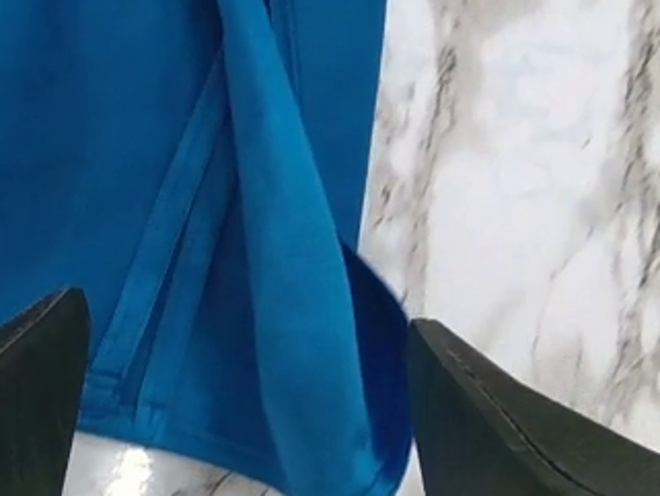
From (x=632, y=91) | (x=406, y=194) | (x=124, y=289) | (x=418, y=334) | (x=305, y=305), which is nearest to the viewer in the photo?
(x=418, y=334)

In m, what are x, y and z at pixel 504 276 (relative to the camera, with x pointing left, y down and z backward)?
(-0.057, 0.009, -0.267)

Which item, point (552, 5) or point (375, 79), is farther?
point (552, 5)

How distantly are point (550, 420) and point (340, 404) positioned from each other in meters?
0.094

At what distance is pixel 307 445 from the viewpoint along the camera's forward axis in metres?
0.190

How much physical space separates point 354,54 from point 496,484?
0.504 feet

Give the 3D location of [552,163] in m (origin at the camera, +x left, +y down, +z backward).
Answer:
(-0.073, -0.028, -0.270)

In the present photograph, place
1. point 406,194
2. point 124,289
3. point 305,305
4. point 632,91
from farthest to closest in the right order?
1. point 632,91
2. point 406,194
3. point 124,289
4. point 305,305

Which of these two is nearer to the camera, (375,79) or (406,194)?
(375,79)

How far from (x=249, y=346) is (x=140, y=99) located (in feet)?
0.238

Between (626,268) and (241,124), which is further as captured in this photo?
(626,268)

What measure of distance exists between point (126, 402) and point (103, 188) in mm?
57

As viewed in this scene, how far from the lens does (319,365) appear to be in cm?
18.4

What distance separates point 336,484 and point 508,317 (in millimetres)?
101

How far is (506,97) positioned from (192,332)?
0.125 m

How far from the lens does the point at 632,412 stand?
0.297 meters

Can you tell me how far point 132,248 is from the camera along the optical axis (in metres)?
0.212

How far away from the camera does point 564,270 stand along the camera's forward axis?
0.277m

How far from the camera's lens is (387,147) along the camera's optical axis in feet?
0.802

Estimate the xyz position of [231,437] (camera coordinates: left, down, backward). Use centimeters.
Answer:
(2.8, 5.3, -22.5)

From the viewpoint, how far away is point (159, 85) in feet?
0.685

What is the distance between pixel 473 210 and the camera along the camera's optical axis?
260 mm

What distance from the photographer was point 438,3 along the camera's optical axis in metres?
0.246
